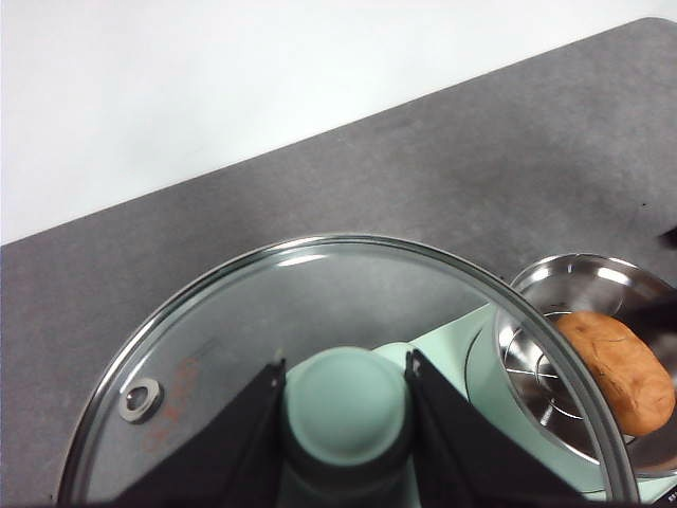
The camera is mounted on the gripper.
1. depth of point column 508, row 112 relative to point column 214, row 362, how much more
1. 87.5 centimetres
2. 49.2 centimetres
2
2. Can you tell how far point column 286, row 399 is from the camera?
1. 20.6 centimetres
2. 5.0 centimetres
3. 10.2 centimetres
3
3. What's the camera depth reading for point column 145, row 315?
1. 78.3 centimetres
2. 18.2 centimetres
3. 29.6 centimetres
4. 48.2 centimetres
4
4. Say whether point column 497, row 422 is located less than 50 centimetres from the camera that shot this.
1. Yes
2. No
1
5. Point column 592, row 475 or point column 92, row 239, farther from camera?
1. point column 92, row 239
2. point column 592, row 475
1
